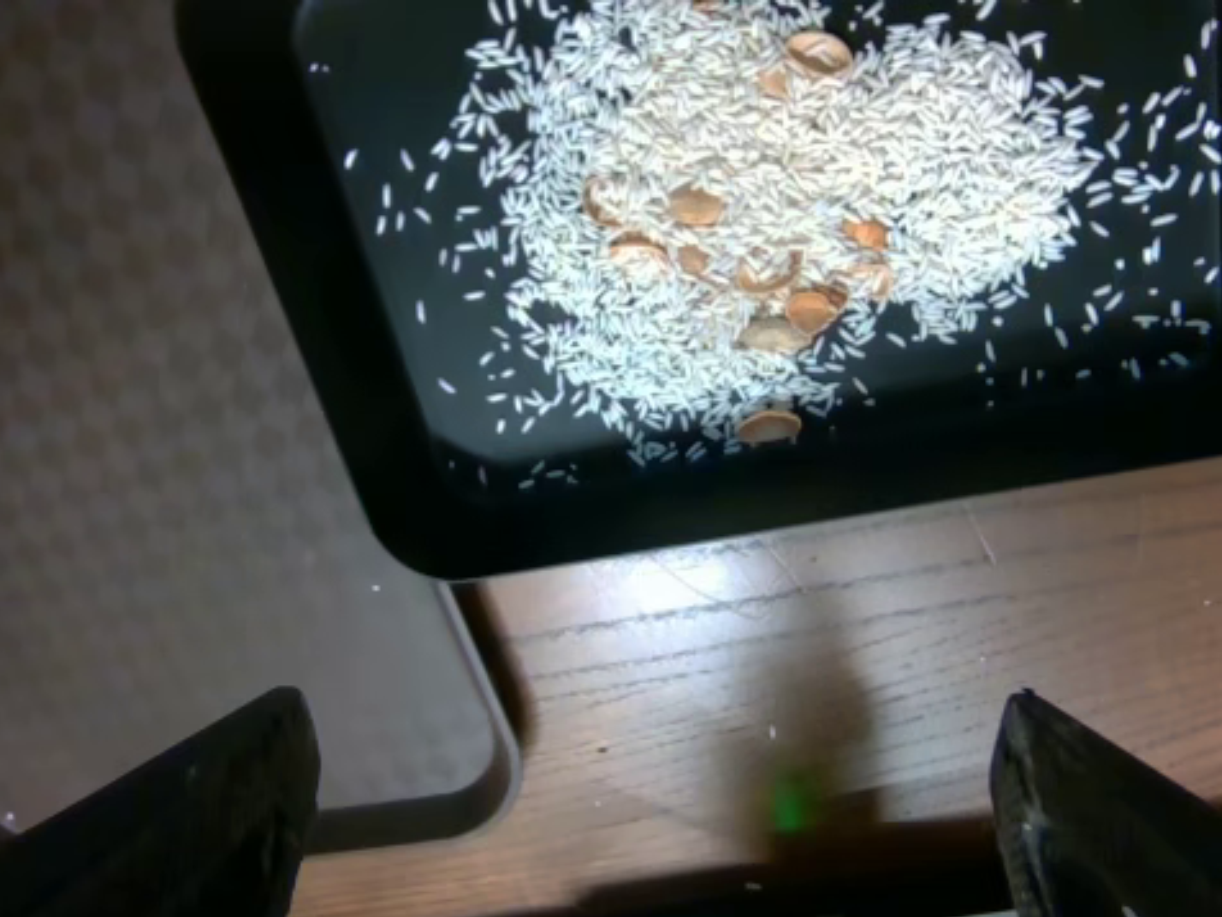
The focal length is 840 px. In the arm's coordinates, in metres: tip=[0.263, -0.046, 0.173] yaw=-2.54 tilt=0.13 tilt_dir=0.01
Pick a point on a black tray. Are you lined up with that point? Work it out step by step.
Black tray: pixel (963, 432)
Going straight down, the gripper lands at: (710, 370)
Offset right in the picture ≈ 0.079 m
Offset up in the picture ≈ -0.017 m
Picture right, in the arm's axes = (cos(yaw), sin(yaw)) = (cos(-2.54), sin(-2.54)) = (-0.824, -0.566)
Picture up, in the arm's axes = (-sin(yaw), cos(yaw)) = (0.566, -0.824)
Move = offset right × picture right + offset up × picture up = 0.079 × (-0.824, -0.566) + (-0.017) × (0.566, -0.824) = (-0.075, -0.031) m
New position = tip + move = (0.263, -0.046) + (-0.075, -0.031) = (0.188, -0.077) m
Distance to move = √((-0.075)² + (-0.031)²) = 0.081 m
Lined up (within 0.02 m)? 0.081 ≥ 0.02, so no
